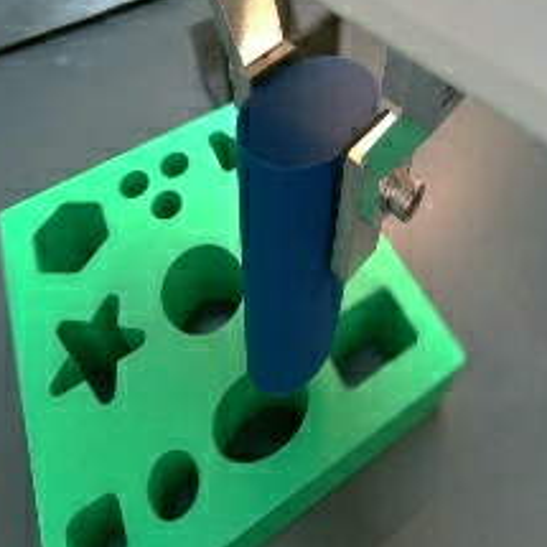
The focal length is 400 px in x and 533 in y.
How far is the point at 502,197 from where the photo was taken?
0.346 meters

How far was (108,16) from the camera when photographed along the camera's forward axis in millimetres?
501

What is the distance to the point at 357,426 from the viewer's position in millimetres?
210

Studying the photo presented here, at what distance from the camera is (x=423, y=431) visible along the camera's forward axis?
0.256 m

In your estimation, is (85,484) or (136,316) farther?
(136,316)

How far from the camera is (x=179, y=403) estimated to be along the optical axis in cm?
22.0

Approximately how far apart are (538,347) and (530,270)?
53 mm

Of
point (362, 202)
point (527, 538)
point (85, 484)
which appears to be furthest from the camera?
point (527, 538)

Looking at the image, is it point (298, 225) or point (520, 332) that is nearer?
point (298, 225)

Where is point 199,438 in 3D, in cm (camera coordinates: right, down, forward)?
(-3.9, 6.6, 21.0)

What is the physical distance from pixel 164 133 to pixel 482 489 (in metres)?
0.350

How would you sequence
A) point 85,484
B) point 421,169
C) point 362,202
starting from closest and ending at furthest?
point 362,202 → point 85,484 → point 421,169

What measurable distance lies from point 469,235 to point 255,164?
10.62 inches

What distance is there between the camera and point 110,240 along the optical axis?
10.84 inches

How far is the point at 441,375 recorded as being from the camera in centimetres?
22.1

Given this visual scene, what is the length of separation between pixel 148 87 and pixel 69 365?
27.1cm

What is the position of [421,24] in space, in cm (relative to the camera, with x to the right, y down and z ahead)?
(2.6, -3.2, 6.9)

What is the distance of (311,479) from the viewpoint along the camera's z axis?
198 mm

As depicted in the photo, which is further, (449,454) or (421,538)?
(449,454)

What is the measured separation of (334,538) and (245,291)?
140 mm

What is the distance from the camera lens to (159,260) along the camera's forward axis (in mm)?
266

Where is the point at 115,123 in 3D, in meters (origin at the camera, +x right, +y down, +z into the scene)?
(-0.158, -0.113, 0.406)

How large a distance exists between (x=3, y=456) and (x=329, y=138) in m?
0.266
